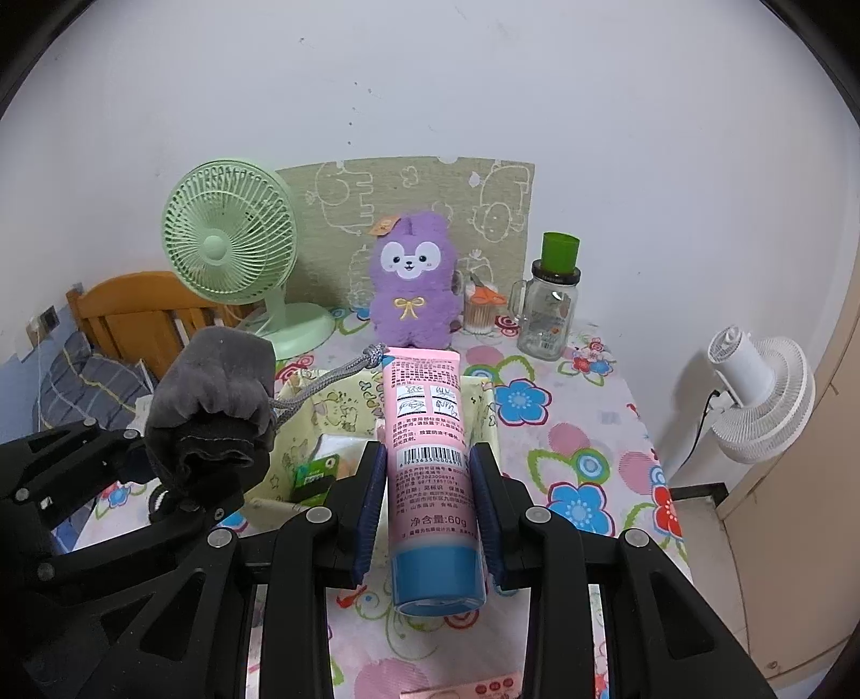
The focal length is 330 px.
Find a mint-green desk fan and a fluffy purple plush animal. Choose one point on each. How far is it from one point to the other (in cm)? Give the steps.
Mint-green desk fan: pixel (236, 252), depth ≈ 35.1 cm
Fluffy purple plush animal: pixel (414, 290), depth ≈ 47.5 cm
Offset in the image plane ≈ 22.5 cm
Depth offset = 47.5 - 35.1 = 12.4 cm
Total distance = sqrt(offset in the image plane^2 + depth offset^2) = sqrt(22.5^2 + 12.4^2) = 25.7 cm
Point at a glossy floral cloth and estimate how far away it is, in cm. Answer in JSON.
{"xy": [581, 446], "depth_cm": 35.7}
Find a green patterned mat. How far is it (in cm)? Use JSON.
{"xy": [484, 198], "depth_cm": 48.9}
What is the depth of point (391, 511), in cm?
10.1
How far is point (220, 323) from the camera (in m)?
0.710
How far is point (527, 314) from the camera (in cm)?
46.7
